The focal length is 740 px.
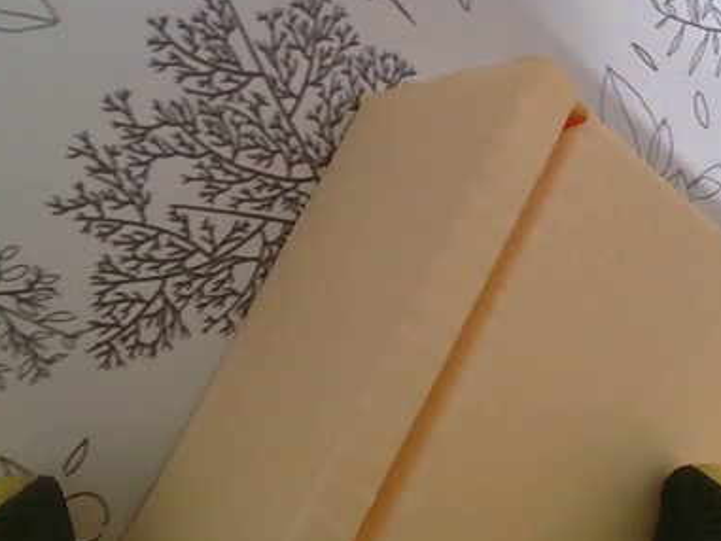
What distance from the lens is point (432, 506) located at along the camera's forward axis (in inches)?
3.10

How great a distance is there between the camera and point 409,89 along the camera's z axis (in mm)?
97

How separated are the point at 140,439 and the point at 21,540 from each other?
2.0 centimetres

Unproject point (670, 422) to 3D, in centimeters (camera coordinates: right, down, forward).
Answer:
(4.0, 1.9, 9.6)

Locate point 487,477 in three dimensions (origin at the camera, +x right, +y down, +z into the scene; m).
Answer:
(0.014, 0.023, 0.082)

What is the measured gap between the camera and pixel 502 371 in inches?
3.22

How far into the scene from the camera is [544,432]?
0.085 m

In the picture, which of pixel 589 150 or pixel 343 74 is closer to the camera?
pixel 589 150

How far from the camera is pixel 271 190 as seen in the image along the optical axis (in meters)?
0.104

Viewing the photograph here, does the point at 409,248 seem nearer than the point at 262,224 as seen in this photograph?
Yes

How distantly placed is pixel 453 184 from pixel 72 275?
49mm

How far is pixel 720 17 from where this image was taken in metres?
0.143

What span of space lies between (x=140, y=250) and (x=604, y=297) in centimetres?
5.9

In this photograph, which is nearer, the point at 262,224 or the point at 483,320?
the point at 483,320

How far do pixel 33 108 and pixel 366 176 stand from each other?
1.65 inches

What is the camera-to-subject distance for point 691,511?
87 millimetres

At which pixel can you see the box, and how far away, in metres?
(625, 347), 0.091 metres

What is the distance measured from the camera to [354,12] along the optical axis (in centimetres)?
10.6
